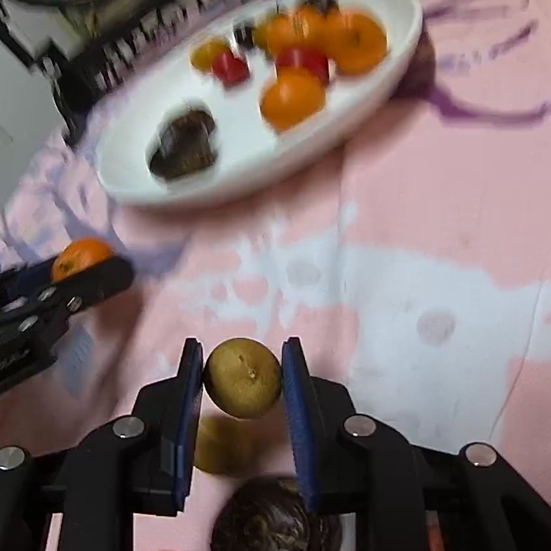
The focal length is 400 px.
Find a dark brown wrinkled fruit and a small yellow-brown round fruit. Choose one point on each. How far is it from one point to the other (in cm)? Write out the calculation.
Dark brown wrinkled fruit: pixel (267, 540), depth ≈ 9.3 cm
Small yellow-brown round fruit: pixel (241, 375), depth ≈ 11.0 cm
Offset across the image ≈ 4.8 cm
Depth offset = 11.0 - 9.3 = 1.7 cm
Straight-line distance = sqrt(offset across the image^2 + depth offset^2) = sqrt(4.8^2 + 1.7^2) = 5.1 cm
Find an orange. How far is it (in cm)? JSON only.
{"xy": [81, 254], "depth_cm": 19.8}
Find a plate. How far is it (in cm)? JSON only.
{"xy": [256, 157], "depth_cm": 17.2}
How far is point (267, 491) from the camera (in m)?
0.106
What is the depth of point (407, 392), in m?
0.118
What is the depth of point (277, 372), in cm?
11.3
